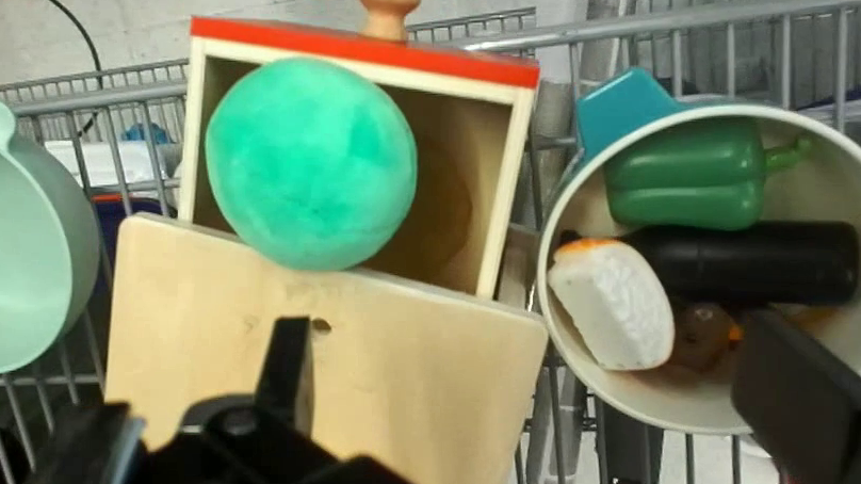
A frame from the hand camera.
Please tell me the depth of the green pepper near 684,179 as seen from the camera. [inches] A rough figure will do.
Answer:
12 inches
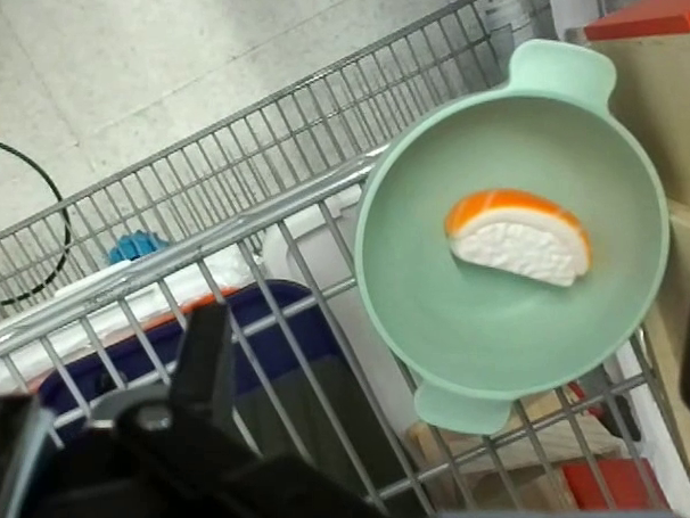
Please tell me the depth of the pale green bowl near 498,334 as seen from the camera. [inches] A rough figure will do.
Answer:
14 inches
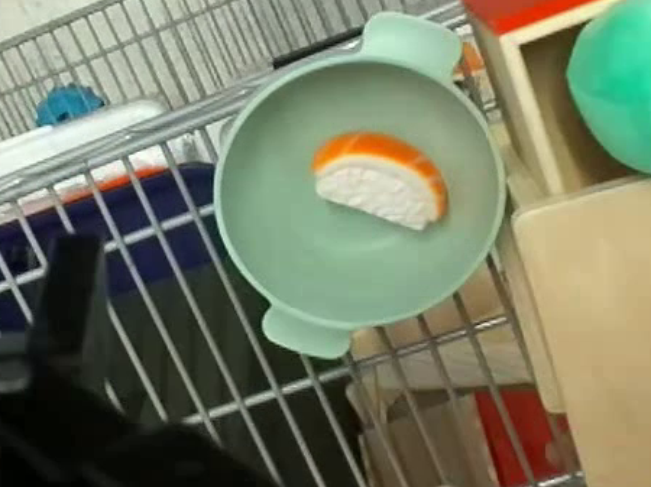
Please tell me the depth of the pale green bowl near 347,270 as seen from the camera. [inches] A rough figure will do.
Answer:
19 inches
